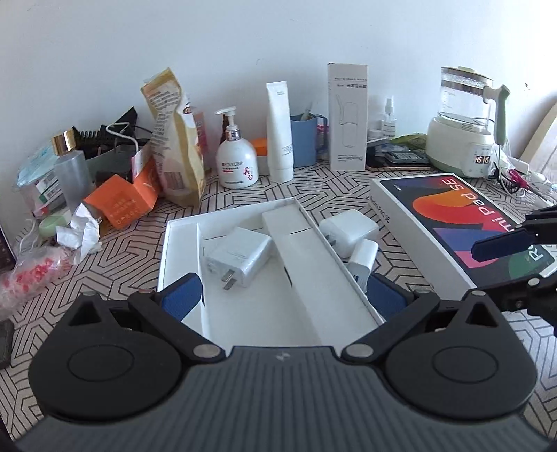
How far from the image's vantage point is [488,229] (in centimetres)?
24.9

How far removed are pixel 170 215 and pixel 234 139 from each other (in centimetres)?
17.2

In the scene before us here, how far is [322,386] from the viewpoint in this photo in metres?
0.046

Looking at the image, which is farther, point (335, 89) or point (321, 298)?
point (335, 89)

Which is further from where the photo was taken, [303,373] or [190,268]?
[190,268]

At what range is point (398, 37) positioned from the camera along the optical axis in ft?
1.556

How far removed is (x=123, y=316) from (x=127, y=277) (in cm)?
24.2

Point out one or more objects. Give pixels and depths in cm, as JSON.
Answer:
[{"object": "snack bag", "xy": [174, 139], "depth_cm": 34.3}, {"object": "white open box tray", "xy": [181, 239], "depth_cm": 29.1}, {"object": "orange box", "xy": [118, 201], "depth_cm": 34.3}, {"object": "Pad SE box", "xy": [453, 222], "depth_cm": 26.9}]

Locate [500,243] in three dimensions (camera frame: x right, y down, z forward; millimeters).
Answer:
(174, 22, 151)

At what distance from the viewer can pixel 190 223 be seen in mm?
318

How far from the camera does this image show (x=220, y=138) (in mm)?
536

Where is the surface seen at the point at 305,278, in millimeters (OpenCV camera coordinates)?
(21, 57, 230)

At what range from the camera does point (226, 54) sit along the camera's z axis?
45.6 cm

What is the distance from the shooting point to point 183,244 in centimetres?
28.3

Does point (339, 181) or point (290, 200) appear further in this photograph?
point (339, 181)

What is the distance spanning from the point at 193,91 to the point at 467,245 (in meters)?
0.549

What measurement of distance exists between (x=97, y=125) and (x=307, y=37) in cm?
51.0

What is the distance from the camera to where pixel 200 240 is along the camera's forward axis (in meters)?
0.305
